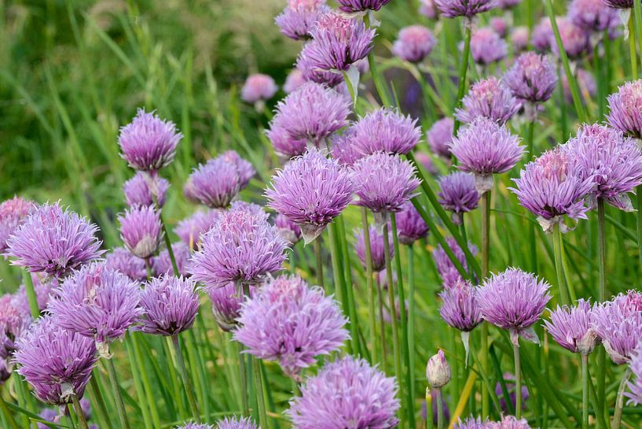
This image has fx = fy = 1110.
Q1. The spiky flower ball at (291, 324) — how wide is it in reality?
A) 0.067 metres
B) 0.116 metres
C) 0.039 metres
D) 0.023 metres
A1. C)

Q2. what depth is the spiky flower ball at (291, 324) at
A) 0.175 metres
B) 0.592 metres
C) 0.263 metres
D) 0.395 metres
A2. D)

